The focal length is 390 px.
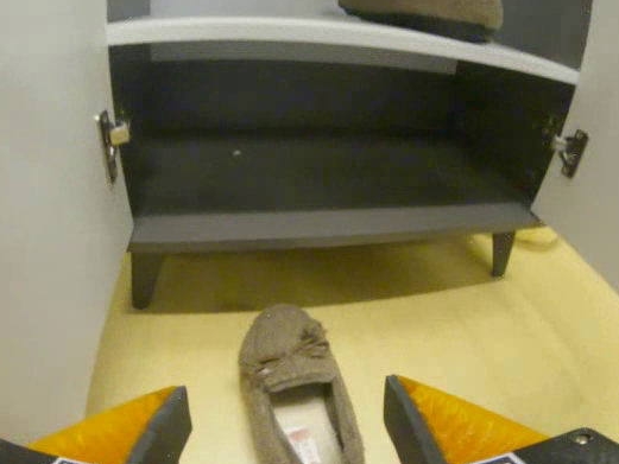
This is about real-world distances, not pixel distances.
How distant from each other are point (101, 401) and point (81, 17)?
355mm

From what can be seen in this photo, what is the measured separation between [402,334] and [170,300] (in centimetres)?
26.6

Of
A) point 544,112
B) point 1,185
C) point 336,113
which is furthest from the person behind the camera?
point 336,113

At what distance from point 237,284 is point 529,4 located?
0.569 meters

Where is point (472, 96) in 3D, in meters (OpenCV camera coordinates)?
(0.262, -0.234, 0.523)

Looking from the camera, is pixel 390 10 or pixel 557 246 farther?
pixel 557 246

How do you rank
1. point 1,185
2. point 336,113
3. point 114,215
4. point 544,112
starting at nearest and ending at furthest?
point 1,185, point 114,215, point 544,112, point 336,113

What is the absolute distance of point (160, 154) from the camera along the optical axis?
45.9 cm

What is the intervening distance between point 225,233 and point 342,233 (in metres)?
0.109

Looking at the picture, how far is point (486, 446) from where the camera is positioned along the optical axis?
8.6cm

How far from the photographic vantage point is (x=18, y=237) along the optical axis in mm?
128

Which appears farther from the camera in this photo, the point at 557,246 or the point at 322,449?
the point at 557,246

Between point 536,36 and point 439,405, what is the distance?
1.621 ft

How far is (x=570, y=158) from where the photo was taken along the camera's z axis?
0.353 meters

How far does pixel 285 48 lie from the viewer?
1.589 feet

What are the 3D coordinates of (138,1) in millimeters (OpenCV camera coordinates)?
(-189, -293, 320)

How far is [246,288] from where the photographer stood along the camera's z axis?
44.2 cm

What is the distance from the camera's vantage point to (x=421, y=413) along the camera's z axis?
0.379 ft

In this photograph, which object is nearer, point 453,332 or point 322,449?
point 322,449

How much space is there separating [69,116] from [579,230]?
0.486 meters

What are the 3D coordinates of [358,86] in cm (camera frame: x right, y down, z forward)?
(8.0, -25.5, 54.5)

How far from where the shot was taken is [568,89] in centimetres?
33.6

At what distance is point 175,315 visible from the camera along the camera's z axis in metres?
0.395
